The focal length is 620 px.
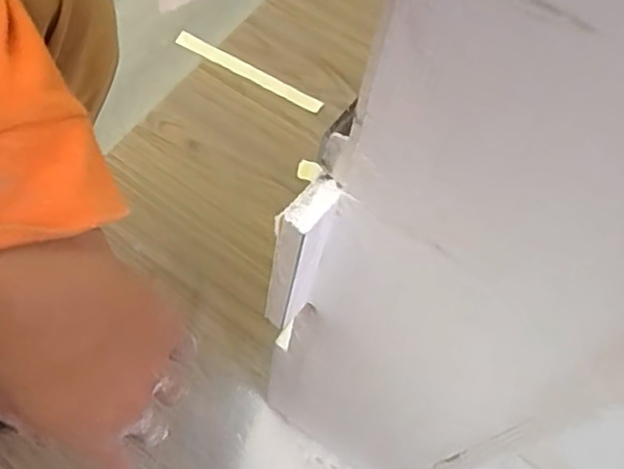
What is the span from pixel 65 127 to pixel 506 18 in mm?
187

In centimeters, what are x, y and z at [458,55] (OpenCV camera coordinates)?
(3.1, -3.8, 13.8)

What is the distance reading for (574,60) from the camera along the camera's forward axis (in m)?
0.125

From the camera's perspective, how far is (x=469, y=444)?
12.75 inches

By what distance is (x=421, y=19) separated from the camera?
13.5 centimetres

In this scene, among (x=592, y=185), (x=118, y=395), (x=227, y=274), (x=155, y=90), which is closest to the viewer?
(x=592, y=185)

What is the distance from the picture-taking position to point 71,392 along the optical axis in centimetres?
24.2

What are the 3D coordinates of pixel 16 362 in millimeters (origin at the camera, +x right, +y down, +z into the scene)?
(-118, 51, 232)

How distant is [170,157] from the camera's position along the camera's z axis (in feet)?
2.264

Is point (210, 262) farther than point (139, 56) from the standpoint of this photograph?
No

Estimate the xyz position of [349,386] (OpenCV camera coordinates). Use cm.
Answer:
(2.1, 9.2, 37.4)

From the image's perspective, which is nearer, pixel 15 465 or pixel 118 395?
pixel 118 395

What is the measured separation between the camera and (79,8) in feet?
1.035

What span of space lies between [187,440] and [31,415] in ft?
1.064

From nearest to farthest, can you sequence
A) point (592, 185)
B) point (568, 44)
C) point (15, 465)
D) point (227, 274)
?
1. point (568, 44)
2. point (592, 185)
3. point (15, 465)
4. point (227, 274)

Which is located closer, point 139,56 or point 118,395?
point 118,395

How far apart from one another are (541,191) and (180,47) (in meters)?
0.677

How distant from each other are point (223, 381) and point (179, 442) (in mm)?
68

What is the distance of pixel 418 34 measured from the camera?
139 mm

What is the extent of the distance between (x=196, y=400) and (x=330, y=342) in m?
0.280

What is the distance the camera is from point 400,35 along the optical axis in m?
0.142

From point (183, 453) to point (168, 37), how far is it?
0.501 metres

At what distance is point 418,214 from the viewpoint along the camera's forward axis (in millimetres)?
191
